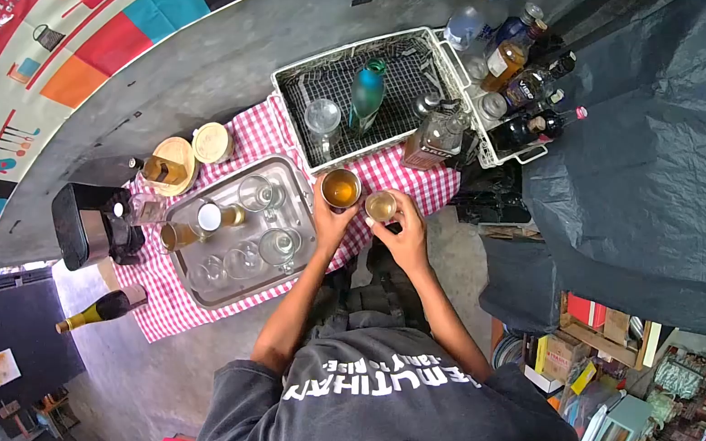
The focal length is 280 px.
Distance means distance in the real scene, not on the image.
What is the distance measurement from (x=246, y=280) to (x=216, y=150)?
13.18 inches

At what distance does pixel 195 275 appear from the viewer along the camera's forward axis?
25.33 inches

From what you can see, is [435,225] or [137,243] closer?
[137,243]

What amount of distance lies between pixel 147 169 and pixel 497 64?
33.37 inches

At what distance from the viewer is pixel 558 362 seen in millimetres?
834

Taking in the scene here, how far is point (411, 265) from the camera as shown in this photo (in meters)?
0.434

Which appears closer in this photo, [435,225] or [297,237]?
[297,237]

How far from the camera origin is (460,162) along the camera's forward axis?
2.114ft

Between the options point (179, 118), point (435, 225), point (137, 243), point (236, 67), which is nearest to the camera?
point (236, 67)

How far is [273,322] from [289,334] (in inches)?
1.33

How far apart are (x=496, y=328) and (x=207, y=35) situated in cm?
178.7

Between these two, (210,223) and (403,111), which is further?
(403,111)

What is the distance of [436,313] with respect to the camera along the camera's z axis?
42.4 centimetres

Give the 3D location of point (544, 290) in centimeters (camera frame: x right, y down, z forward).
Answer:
(79.4, 30.3, 93.8)

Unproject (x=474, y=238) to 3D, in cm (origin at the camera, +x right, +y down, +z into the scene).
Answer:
(67.6, 10.7, 145.9)

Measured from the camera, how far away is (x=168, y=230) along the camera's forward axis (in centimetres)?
50.5

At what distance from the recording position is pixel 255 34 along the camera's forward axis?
41.4 cm

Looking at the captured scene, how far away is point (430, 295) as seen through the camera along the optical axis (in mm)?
432

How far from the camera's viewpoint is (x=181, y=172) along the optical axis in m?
0.600

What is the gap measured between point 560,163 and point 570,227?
0.202 m

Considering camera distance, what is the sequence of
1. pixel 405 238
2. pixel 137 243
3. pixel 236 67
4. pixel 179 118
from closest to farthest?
pixel 405 238 < pixel 236 67 < pixel 179 118 < pixel 137 243

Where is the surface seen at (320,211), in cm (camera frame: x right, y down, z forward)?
(-6.5, -1.8, 54.7)

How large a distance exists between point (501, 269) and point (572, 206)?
2.331ft
